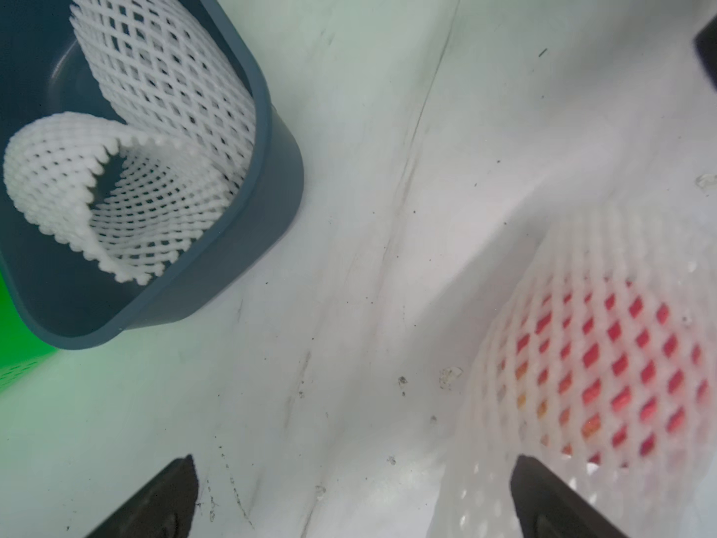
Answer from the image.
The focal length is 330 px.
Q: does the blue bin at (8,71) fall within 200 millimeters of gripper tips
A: No
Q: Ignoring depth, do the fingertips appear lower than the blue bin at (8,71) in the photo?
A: Yes
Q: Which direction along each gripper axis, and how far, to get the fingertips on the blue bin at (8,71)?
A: Left by 241 millimeters, up by 111 millimeters and forward by 208 millimeters
